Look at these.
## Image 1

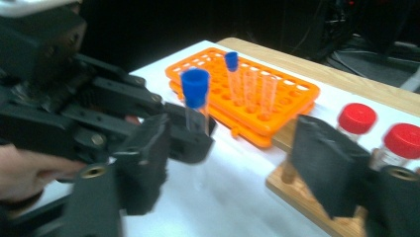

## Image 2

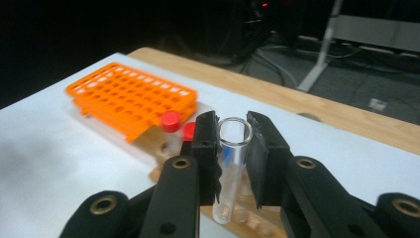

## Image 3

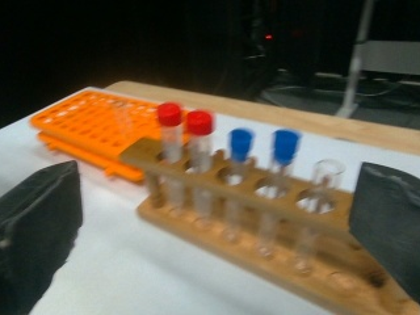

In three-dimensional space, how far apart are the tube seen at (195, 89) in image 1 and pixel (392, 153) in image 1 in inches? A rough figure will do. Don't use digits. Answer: five inches
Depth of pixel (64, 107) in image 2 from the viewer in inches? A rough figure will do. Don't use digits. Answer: eighteen inches
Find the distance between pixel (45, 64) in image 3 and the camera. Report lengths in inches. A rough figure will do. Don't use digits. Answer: forty-five inches
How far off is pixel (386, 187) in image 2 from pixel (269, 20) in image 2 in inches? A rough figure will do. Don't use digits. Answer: seventy-eight inches
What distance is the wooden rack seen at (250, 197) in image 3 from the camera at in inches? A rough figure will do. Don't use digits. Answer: eight inches
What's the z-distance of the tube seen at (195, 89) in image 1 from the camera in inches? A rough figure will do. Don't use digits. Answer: four inches
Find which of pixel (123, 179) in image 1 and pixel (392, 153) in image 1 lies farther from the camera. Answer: pixel (392, 153) in image 1
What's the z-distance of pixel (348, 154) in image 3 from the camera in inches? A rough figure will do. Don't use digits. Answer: fourteen inches
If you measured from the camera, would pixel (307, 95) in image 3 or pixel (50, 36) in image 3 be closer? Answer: pixel (50, 36) in image 3
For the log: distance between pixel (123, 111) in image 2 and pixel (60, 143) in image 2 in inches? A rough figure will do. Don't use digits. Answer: five inches
